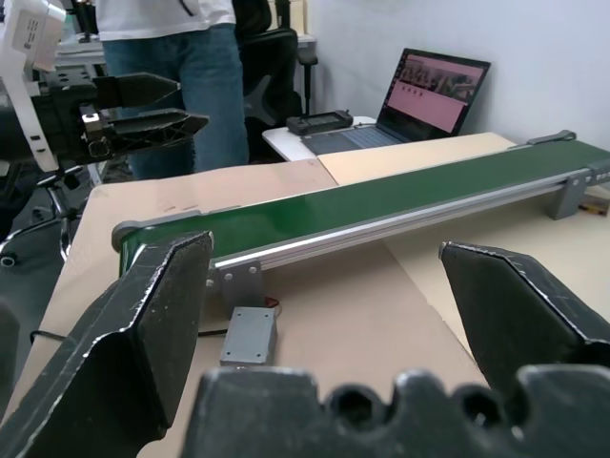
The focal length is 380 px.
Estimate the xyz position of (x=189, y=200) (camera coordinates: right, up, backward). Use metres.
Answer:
(-0.173, 0.042, -0.581)

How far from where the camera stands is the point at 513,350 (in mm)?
74

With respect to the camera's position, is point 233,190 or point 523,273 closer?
point 523,273

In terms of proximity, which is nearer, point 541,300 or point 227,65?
point 541,300

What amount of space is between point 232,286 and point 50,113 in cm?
19.6

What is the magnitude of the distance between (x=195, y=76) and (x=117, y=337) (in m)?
0.961

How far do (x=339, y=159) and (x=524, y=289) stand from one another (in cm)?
64.6

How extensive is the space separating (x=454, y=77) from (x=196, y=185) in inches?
25.43

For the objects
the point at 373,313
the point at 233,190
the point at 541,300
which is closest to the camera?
the point at 541,300

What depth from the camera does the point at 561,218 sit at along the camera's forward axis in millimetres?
509

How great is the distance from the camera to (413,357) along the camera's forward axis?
1.096 feet

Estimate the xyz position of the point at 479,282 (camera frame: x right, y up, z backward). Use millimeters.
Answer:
(41, -13, -86)

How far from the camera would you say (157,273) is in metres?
0.070

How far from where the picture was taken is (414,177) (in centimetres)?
47.9

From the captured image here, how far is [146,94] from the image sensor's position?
355 millimetres

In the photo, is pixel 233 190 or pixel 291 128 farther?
pixel 291 128

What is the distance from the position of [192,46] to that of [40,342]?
76.0 cm

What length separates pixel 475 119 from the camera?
2.819 ft

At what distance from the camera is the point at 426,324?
0.364 meters

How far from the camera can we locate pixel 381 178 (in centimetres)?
47.8

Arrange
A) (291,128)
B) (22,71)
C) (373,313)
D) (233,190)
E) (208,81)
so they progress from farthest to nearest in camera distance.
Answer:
(291,128) → (208,81) → (233,190) → (373,313) → (22,71)

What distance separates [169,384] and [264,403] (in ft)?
0.113

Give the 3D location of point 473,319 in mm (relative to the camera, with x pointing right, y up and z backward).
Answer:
(41, -22, -90)
